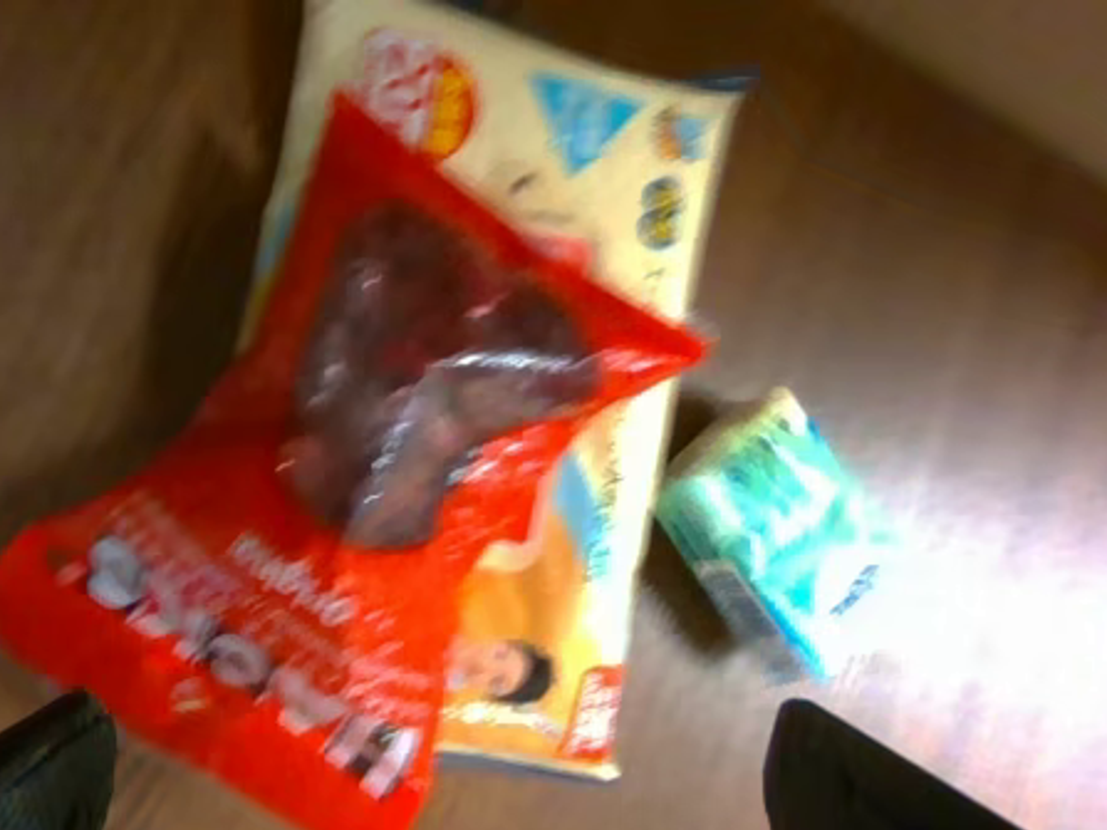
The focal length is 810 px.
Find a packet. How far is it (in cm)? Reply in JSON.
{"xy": [771, 519], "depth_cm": 24.1}
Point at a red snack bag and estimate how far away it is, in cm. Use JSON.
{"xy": [231, 598], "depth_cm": 17.5}
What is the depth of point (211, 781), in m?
0.23
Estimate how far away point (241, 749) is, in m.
0.17
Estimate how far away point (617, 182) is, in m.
0.22
